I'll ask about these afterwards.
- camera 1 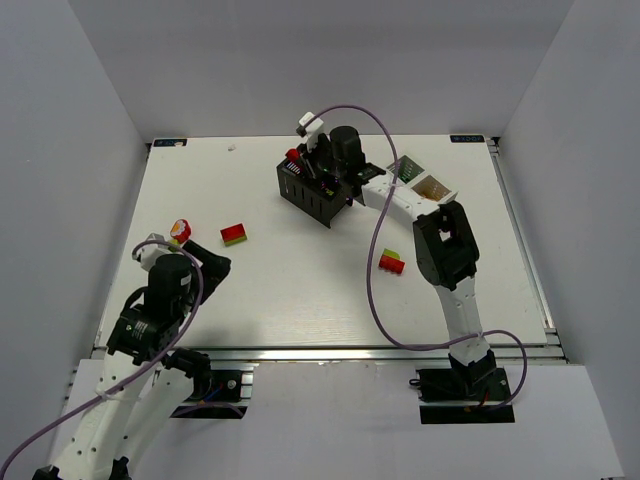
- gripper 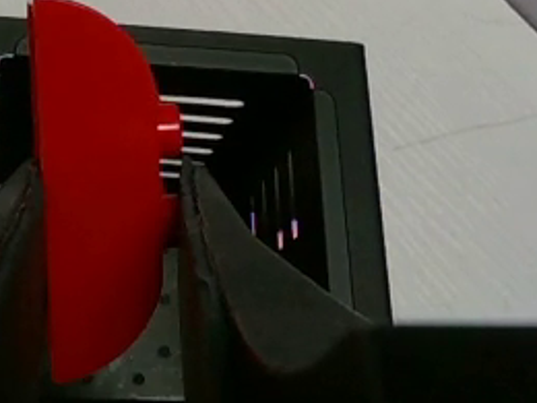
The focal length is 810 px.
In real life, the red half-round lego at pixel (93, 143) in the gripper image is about 57 millimetres long.
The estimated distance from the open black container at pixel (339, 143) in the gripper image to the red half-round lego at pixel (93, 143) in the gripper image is 78 millimetres.
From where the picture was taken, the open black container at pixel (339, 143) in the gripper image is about 192 millimetres away.
